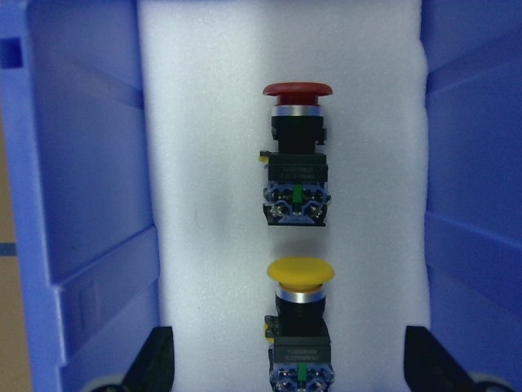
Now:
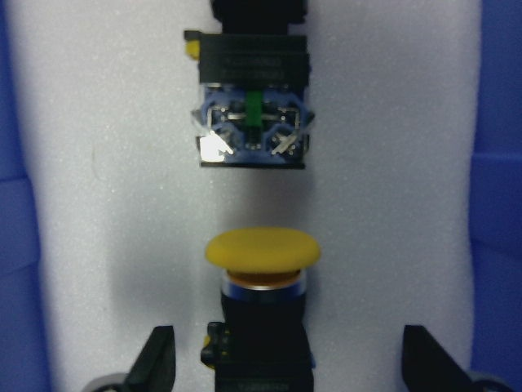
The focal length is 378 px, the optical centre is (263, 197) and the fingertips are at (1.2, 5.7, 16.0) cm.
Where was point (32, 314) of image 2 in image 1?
[155, 311]
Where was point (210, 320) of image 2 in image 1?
[265, 314]
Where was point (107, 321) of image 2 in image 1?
[199, 315]
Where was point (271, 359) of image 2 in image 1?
[306, 336]
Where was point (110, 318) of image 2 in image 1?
[201, 313]
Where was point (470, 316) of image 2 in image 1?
[427, 313]
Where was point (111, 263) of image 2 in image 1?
[204, 278]
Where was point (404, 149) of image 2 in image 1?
[383, 209]
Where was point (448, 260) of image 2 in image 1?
[412, 277]
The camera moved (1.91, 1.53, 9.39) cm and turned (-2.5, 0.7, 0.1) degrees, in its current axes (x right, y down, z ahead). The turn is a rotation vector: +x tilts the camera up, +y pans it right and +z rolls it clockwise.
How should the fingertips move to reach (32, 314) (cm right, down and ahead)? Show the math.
In image 1: (155, 311)
Lens distortion: small
Corrected for the turn = (155, 311) rotated by (2.5, -0.7, -0.1) degrees = (152, 294)
Parallax in x = 152 - 32 = 120 px
Pixels from centre = 152 - 263 = -111 px
Depth = (focal length * move right - pixels from centre * move ahead) / parallax = (378 * 1.91 - (-111) * 9.39) / 120 = (721.98 - (-1042.29)) / 120 = 1764.27 / 120 = 14.7 cm
Right of the camera = (x - centre x) * depth / focal length = (32 - 263) * 14.7 / 378 = -9.0 cm
Down from the camera = (y - centre y) * depth / focal length = (314 - 197) * 14.7 / 378 = 4.5 cm
Offset = (right, down, depth) - fingertips = (-9.0, 4.5, 14.7) - (1.2, 5.7, 16.0) = (-10.2, -1.2, -1.3) cm
Is that point where the fingertips would close? no
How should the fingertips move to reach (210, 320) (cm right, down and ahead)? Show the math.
In image 1: (265, 314)
Lens distortion: small
Corrected for the turn = (265, 314) rotated by (2.5, -0.7, -0.1) degrees = (261, 296)
Parallax in x = 261 - 210 = 51 px
Pixels from centre = 261 - 263 = -2 px
Depth = (focal length * move right - pixels from centre * move ahead) / parallax = (378 * 1.91 - (-2) * 9.39) / 51 = (721.98 - (-18.78)) / 51 = 740.76 / 51 = 14.5 cm
Right of the camera = (x - centre x) * depth / focal length = (210 - 263) * 14.5 / 378 = -2.0 cm
Down from the camera = (y - centre y) * depth / focal length = (320 - 197) * 14.5 / 378 = 4.7 cm
Offset = (right, down, depth) - fingertips = (-2.0, 4.7, 14.5) - (1.2, 5.7, 16.0) = (-3.2, -1.0, -1.5) cm
Is that point where the fingertips would close? maybe
